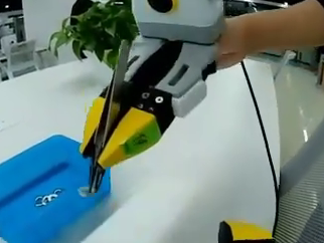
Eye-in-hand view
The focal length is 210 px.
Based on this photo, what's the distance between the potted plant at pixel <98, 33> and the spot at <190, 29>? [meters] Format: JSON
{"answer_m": 0.566}
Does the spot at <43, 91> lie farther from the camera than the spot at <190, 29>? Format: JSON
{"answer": true}
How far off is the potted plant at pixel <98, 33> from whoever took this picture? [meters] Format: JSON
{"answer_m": 0.636}
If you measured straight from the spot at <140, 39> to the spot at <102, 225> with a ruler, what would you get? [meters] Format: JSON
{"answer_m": 0.212}
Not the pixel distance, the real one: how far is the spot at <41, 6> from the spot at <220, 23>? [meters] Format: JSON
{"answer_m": 3.593}
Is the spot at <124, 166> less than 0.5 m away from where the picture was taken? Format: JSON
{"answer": true}
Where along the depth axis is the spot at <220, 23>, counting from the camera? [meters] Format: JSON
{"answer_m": 0.175}
